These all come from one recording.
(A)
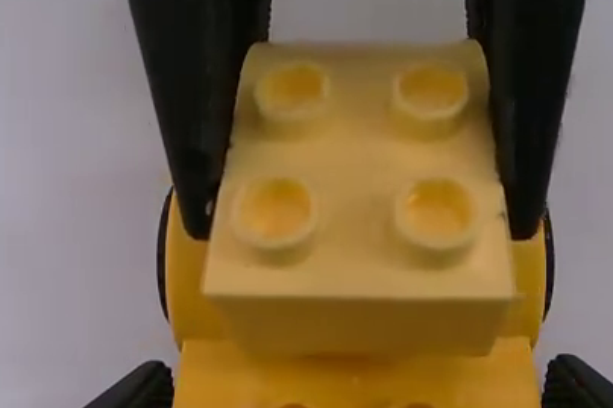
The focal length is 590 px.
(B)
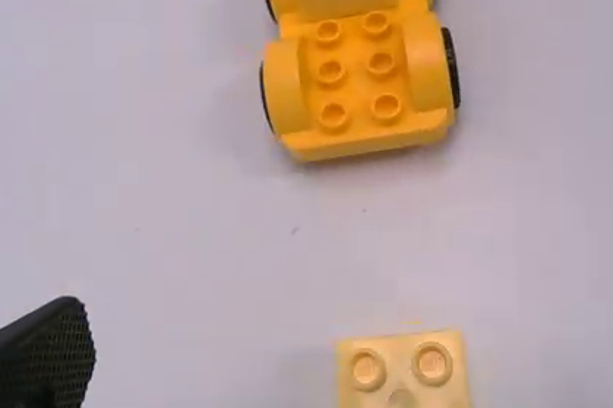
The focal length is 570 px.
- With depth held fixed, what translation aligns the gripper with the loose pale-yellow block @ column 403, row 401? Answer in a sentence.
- You point straight at the loose pale-yellow block @ column 403, row 401 after moving 0.9 cm right and 4.5 cm down.
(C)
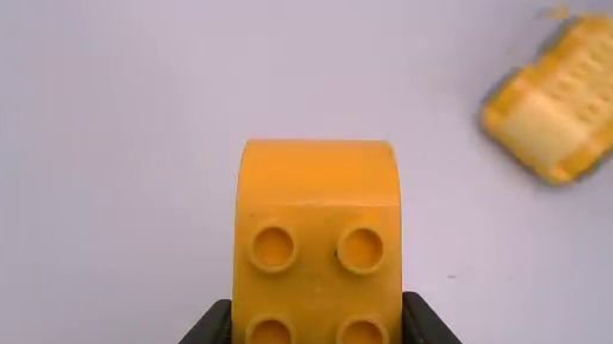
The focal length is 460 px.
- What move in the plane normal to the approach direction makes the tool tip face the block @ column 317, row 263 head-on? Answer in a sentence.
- In its own frame, the gripper should go toward the block @ column 317, row 263 by 0.0 cm left and 1.8 cm up.
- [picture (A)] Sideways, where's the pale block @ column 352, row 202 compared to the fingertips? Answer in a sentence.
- The lateral offset of the pale block @ column 352, row 202 from the gripper fingertips is 0.1 cm left.
